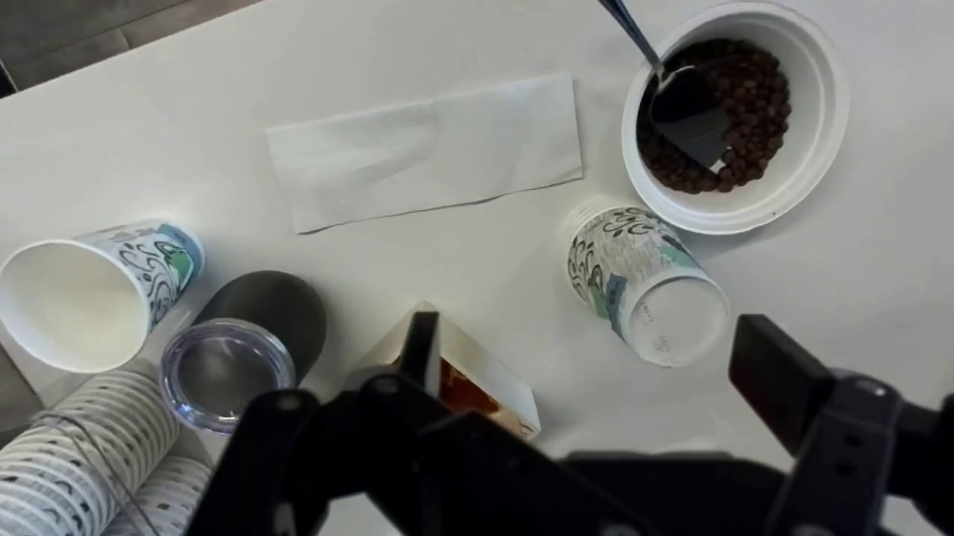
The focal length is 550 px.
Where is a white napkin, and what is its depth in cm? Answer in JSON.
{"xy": [478, 146], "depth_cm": 42.2}
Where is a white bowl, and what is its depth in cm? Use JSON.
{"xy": [710, 213], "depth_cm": 41.5}
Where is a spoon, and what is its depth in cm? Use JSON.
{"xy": [690, 120], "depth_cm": 39.3}
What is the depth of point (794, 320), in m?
0.489
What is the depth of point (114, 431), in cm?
40.5
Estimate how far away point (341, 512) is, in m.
0.540
